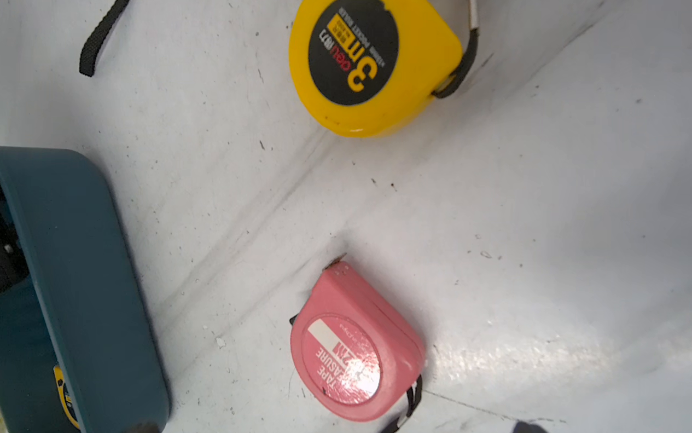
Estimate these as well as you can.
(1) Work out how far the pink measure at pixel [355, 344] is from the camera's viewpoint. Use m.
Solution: It's about 0.162 meters away.
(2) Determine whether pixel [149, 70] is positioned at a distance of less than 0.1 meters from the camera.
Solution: No
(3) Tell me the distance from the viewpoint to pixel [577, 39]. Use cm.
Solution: 12.3 centimeters, roughly.
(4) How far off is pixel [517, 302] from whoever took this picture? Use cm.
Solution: It's about 14.5 centimeters away.
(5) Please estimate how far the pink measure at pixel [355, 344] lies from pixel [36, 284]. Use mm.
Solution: 194 millimeters or so.
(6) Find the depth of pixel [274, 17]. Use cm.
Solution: The camera is 17.6 centimeters from pixel [274, 17].
